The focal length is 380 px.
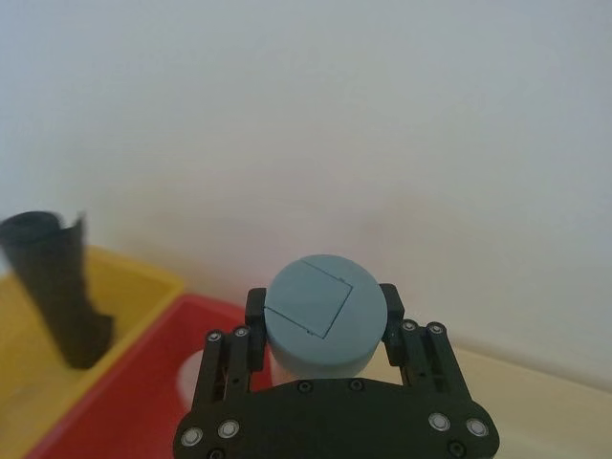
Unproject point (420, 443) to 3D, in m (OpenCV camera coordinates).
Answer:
(0.030, 0.057, 0.098)

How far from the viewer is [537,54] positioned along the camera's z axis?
186 mm

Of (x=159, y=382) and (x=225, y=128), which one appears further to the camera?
(x=159, y=382)

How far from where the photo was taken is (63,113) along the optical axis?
347mm

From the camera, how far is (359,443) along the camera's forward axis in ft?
0.32

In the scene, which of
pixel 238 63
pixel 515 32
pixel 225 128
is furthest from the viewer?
pixel 225 128

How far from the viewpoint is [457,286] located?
29.2 centimetres

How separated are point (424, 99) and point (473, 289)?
0.15 meters

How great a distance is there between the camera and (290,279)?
15.6 centimetres

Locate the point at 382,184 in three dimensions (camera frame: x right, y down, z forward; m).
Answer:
(0.053, -0.032, 0.267)

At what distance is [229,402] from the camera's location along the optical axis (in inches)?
4.38

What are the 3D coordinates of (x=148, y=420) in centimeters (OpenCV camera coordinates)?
(-14.2, 17.1, 33.2)

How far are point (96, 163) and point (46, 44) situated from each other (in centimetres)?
10.7

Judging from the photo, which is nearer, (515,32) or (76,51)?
(515,32)

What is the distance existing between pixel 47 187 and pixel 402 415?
0.47 m

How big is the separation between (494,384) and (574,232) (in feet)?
0.47

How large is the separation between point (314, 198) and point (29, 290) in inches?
9.41

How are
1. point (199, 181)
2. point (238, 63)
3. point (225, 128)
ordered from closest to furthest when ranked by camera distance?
point (238, 63)
point (225, 128)
point (199, 181)

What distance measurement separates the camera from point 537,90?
0.640ft

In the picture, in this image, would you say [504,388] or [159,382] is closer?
[504,388]

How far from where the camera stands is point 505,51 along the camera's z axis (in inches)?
7.49

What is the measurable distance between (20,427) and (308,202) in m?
0.31

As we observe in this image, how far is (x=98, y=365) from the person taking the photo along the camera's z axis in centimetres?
29.3
